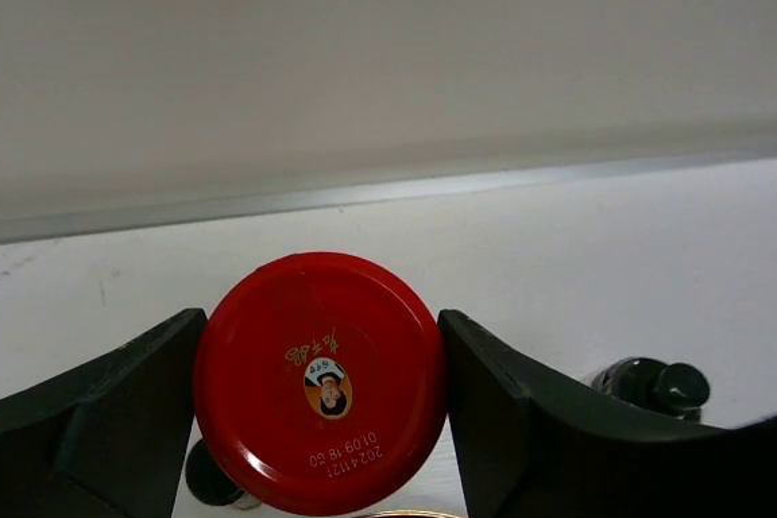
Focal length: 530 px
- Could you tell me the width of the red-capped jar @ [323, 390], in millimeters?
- 62 mm.
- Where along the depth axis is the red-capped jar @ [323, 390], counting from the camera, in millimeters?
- 131 mm.
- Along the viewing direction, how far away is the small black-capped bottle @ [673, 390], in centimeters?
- 28.1 cm.
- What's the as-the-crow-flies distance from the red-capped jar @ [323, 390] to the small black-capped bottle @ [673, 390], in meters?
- 0.240 m.
